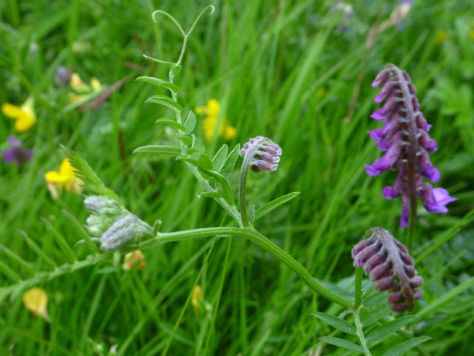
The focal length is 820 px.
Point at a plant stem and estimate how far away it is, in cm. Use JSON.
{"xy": [259, 242], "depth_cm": 21.1}
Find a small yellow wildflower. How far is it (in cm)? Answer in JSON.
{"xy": [213, 121], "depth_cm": 35.8}
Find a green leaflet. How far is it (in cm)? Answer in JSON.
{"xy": [90, 176], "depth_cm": 21.1}
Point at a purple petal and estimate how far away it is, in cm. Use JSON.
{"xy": [435, 199], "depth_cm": 24.4}
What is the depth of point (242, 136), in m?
0.355
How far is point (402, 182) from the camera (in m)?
0.242
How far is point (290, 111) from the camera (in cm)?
35.6
